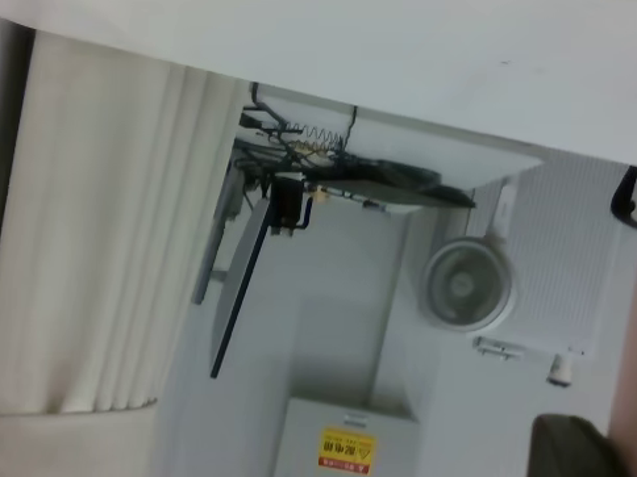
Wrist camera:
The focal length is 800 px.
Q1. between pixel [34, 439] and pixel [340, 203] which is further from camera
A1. pixel [340, 203]

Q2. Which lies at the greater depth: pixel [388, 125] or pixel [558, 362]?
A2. pixel [558, 362]

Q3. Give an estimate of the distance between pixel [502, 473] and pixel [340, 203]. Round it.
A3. 1.2 m

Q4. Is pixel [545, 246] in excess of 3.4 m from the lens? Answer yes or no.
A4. no

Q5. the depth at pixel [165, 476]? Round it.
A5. 3.1 m

